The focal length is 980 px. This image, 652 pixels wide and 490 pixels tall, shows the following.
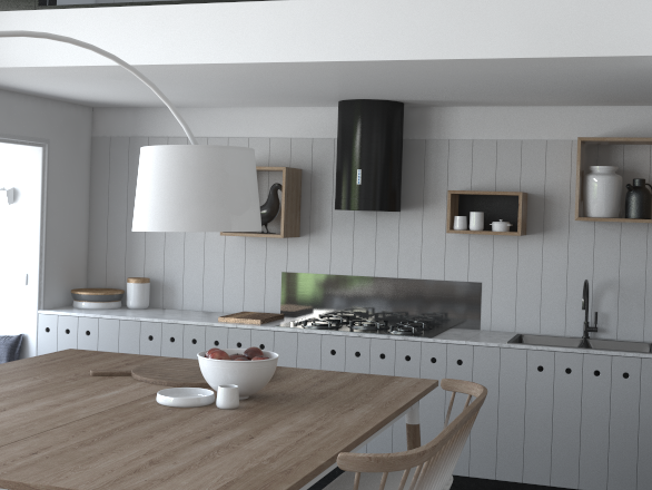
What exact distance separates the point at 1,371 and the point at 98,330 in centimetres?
218

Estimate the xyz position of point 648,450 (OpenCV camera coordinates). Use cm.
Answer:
(174, 111, 530)

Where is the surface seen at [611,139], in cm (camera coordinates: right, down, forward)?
(164, -60, 560)

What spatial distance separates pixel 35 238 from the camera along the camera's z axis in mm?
6554

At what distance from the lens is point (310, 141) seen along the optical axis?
650cm

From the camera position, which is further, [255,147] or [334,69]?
[255,147]

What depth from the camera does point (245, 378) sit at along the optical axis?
3664 millimetres

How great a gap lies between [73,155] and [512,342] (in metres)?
3.29

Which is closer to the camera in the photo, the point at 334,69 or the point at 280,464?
the point at 280,464

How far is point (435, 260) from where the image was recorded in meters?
6.24

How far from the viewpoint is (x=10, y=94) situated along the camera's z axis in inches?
243

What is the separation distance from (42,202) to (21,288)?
23.5 inches

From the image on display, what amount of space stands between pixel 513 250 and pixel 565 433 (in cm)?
121

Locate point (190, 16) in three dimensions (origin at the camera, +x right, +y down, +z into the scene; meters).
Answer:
(-0.65, -1.09, 4.66)

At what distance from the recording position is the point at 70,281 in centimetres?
689

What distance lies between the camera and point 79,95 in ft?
20.5

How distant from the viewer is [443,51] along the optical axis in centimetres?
427

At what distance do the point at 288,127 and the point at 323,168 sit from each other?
0.37 m

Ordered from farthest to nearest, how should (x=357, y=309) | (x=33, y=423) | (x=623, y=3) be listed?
(x=357, y=309), (x=623, y=3), (x=33, y=423)

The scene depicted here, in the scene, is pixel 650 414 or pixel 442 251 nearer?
pixel 650 414

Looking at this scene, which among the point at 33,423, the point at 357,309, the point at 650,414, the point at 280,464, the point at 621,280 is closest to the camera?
the point at 280,464

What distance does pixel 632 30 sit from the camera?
401cm

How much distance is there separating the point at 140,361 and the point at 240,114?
8.33 feet
